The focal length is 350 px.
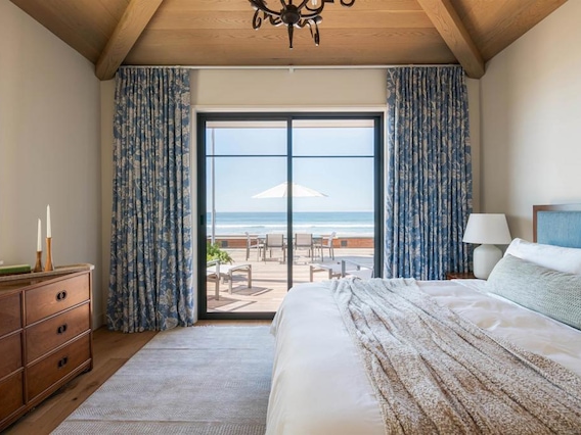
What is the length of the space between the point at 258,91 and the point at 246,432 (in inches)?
122

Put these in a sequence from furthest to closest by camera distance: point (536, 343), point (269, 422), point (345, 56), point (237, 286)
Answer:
point (237, 286) > point (345, 56) > point (536, 343) > point (269, 422)

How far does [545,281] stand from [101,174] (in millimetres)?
3905

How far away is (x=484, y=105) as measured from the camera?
12.0 feet

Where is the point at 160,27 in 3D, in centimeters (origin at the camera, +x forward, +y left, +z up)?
(328, 121, 177)

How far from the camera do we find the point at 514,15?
2.87 metres

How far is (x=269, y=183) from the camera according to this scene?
4031mm

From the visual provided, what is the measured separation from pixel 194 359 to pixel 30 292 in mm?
1270

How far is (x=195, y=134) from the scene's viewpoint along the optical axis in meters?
3.80

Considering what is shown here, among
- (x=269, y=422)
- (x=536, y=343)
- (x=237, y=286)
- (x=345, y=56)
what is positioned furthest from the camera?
(x=237, y=286)

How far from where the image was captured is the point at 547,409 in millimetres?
891

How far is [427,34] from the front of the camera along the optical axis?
11.0 ft

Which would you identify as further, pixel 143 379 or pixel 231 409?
pixel 143 379

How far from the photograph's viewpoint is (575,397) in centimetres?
96

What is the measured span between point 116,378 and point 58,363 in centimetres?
39

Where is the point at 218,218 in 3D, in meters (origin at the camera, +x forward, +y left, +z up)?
(4.08, 0.83, 0.00)

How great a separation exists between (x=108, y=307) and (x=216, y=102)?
2397 mm

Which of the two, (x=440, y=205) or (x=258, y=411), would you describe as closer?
(x=258, y=411)

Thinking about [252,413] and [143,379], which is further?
[143,379]

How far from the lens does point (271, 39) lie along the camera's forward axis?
339 centimetres

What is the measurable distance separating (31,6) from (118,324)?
286 centimetres

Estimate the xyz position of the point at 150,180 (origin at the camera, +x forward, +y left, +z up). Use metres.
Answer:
(3.59, 1.42, 0.38)

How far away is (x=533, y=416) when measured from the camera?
2.86 feet
